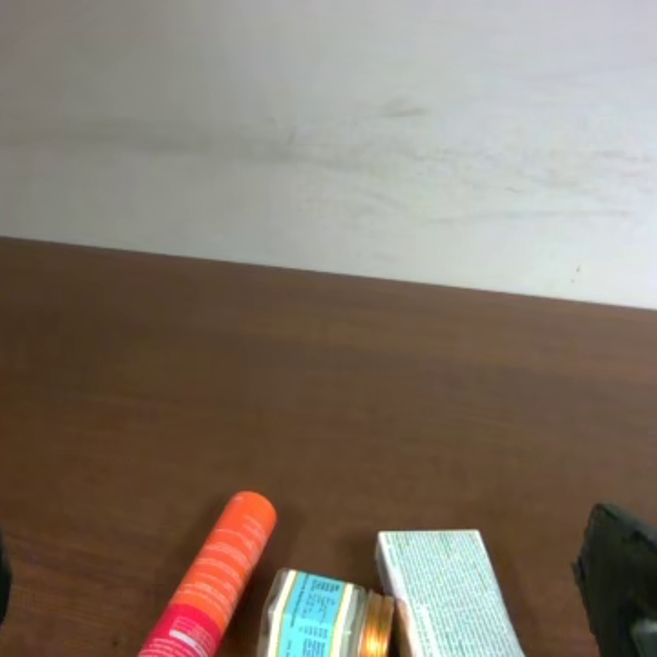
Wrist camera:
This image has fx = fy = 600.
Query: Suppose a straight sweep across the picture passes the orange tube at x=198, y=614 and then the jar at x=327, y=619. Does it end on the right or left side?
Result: right
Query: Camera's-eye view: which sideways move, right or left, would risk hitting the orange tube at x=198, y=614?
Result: left
